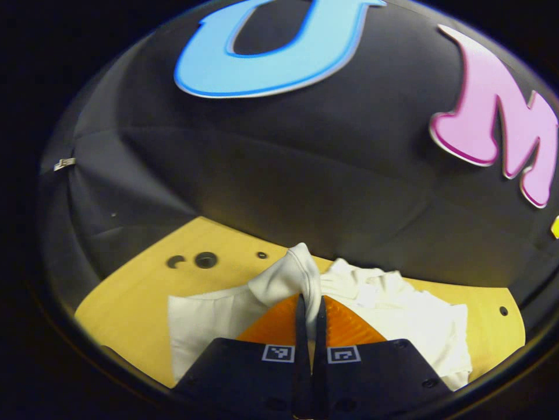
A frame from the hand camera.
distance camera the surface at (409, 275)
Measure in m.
0.325 m
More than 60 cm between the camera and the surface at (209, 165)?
no
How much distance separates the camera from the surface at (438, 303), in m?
0.240 m
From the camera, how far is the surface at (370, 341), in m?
0.062 m
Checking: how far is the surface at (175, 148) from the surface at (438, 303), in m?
0.685 m
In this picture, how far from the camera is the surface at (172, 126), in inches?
11.9 in
